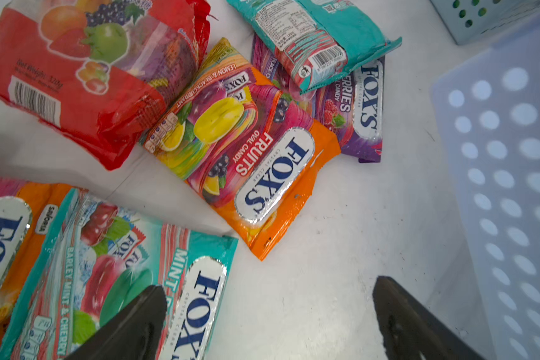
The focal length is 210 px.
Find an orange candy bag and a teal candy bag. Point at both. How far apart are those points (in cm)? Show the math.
Orange candy bag: pixel (237, 140), depth ≈ 18.3 cm
Teal candy bag: pixel (323, 38), depth ≈ 18.8 cm
Gap across the image ≈ 11.4 cm
Depth gap = 18.8 - 18.3 = 0.5 cm
Total distance = √(gap across the image² + depth gap²) = √(11.4² + 0.5²) = 11.4 cm
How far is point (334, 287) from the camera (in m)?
0.207
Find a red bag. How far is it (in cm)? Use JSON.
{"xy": [92, 55], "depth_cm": 15.9}
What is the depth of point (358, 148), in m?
0.200
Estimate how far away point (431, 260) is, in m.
0.225
